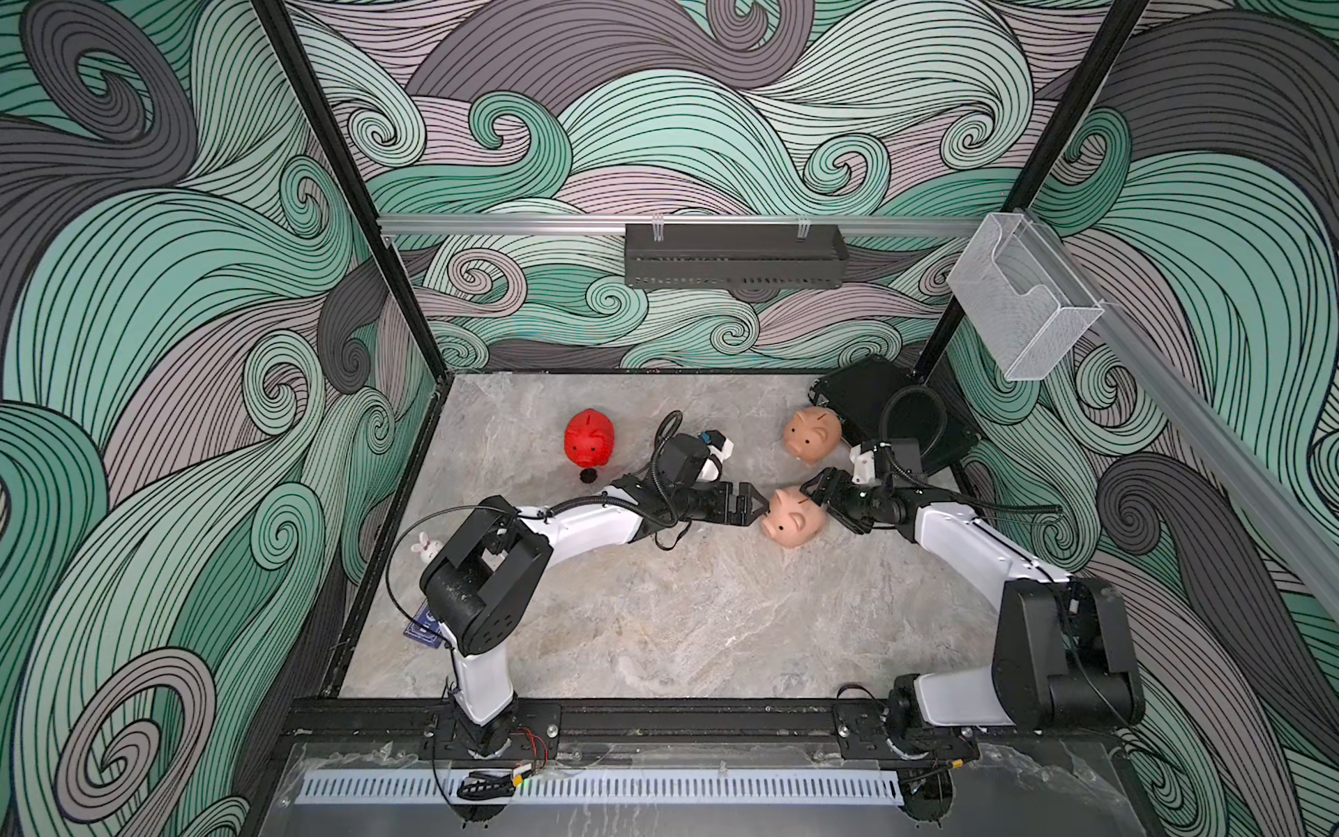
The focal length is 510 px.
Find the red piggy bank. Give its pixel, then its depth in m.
(590, 441), 1.003 m
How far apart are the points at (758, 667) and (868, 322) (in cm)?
78.9
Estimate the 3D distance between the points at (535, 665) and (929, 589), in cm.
68.9
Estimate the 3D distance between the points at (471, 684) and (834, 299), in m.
0.99
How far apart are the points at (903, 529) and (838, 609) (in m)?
0.27
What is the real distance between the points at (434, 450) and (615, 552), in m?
0.46
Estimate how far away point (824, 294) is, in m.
1.12
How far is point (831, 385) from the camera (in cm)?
112.5
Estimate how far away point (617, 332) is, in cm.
118.6
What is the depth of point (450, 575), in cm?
49.4
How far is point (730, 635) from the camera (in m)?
0.84
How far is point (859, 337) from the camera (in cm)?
120.7
